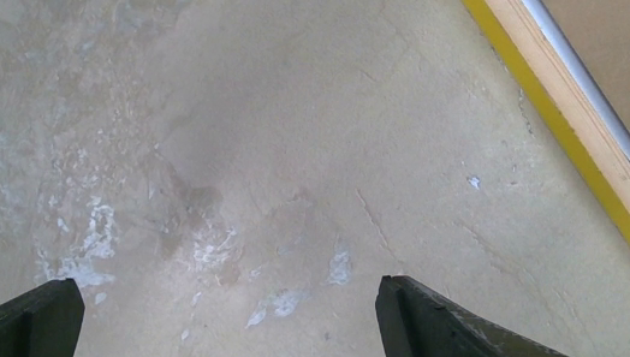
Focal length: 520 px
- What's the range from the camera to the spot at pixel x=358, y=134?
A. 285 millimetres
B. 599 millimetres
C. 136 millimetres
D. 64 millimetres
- A. 285 millimetres
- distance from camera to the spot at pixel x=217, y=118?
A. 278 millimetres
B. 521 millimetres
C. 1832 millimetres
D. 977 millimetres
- A. 278 millimetres
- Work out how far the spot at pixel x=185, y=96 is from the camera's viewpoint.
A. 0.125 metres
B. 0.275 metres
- B. 0.275 metres
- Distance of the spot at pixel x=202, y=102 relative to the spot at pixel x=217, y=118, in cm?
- 1.1 centimetres
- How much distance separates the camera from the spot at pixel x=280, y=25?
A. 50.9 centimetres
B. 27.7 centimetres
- B. 27.7 centimetres
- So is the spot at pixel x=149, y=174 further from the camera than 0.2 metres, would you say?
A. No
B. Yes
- B. Yes
